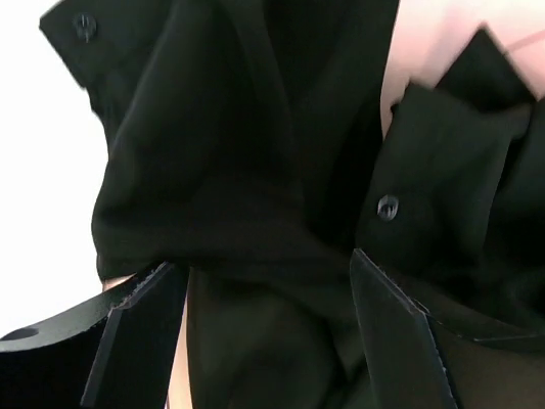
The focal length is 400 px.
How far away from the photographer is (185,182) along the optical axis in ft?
0.438

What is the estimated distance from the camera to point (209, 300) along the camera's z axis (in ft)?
0.540

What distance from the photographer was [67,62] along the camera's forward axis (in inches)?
8.88

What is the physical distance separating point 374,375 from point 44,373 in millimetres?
91

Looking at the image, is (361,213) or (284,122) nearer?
(284,122)

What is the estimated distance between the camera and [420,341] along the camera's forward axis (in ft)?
0.263

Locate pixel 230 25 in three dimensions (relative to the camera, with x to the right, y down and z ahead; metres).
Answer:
(-0.012, -0.053, 0.118)

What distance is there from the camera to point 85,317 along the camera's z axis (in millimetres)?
84

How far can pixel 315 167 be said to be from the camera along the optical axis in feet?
0.616

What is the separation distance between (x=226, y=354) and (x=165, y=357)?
2.02 inches

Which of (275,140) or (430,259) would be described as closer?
(275,140)

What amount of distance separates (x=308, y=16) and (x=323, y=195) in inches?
3.63

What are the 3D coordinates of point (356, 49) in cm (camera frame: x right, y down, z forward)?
(3.4, -6.2, 16.0)

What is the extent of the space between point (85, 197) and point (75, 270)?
0.151ft

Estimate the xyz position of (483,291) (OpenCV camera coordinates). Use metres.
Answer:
(0.100, 0.041, 0.188)

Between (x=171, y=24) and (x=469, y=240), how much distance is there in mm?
162

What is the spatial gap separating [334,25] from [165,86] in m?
0.067

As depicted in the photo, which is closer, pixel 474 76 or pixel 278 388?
pixel 278 388

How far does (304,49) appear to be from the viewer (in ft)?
0.474

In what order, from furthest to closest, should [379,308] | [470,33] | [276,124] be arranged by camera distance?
[470,33], [276,124], [379,308]

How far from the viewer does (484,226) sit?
186 mm

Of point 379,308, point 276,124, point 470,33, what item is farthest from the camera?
point 470,33

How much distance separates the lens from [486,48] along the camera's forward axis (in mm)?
198
